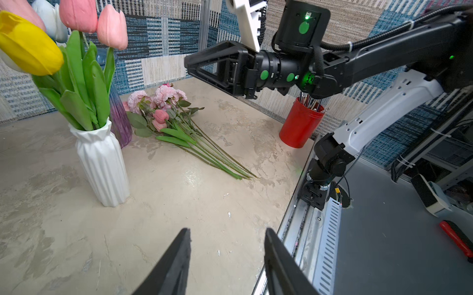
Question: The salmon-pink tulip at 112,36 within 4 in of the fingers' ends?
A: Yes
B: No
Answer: B

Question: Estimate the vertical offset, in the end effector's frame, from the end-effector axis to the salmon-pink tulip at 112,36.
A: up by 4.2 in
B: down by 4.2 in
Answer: A

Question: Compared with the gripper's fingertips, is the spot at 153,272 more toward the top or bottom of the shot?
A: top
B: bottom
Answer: B

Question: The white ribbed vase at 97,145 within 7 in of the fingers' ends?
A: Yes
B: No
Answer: B

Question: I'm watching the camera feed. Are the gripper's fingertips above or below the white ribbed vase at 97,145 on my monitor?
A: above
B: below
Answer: B

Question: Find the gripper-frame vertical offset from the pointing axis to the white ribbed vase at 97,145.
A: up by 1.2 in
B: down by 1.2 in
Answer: B

